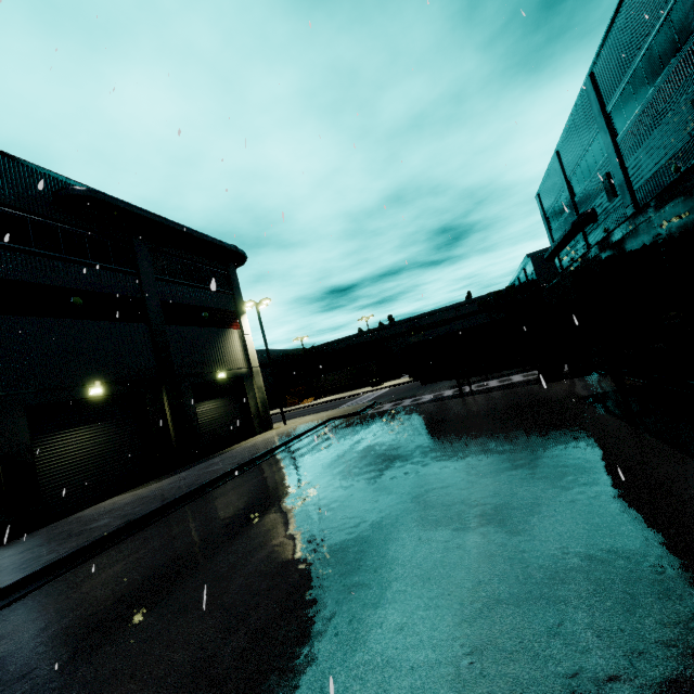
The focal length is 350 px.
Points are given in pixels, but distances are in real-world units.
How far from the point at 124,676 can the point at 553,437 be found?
9.00m

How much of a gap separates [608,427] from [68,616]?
11.4 m

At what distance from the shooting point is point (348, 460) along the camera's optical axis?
1159 centimetres

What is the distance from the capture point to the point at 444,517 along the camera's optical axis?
586 cm

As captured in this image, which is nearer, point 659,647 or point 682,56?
point 659,647

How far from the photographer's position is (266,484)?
11.3 metres

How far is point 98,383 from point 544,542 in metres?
17.3

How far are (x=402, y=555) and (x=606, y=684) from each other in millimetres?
2736

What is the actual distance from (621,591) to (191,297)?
23535 mm

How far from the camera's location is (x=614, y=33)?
16.0 meters

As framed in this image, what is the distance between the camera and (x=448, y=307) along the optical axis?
68188mm

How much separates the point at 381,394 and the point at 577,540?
32.4 meters

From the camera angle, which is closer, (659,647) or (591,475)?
(659,647)

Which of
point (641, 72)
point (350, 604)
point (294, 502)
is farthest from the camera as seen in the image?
point (641, 72)

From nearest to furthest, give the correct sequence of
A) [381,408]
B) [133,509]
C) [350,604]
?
[350,604] < [133,509] < [381,408]

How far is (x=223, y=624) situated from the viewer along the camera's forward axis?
14.9 feet

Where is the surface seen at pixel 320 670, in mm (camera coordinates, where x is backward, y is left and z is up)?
(-3398, 260, -3170)

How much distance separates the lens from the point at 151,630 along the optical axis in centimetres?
480

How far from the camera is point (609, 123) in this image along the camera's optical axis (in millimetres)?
18359

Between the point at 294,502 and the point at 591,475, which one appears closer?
the point at 591,475

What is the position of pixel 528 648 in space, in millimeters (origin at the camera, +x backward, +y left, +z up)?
(-3051, -1597, -2655)

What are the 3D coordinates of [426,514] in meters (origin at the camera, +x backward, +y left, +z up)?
(-6.14, -1.41, -2.97)

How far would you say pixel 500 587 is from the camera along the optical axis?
12.8ft
